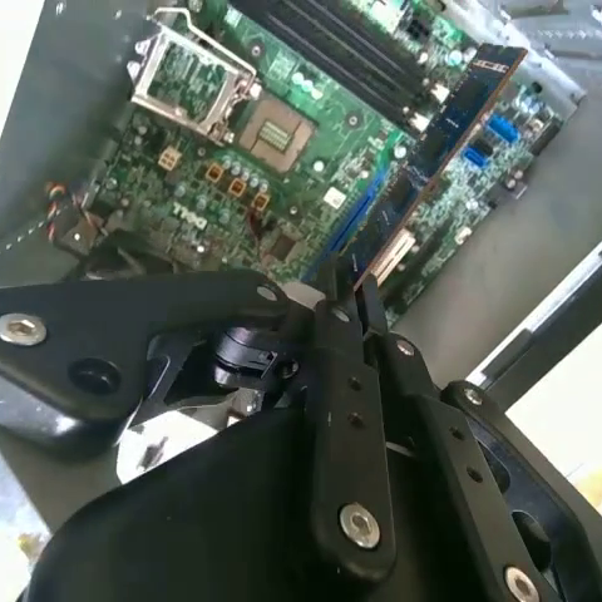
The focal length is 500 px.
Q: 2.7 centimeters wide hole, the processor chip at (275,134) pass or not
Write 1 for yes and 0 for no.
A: 0
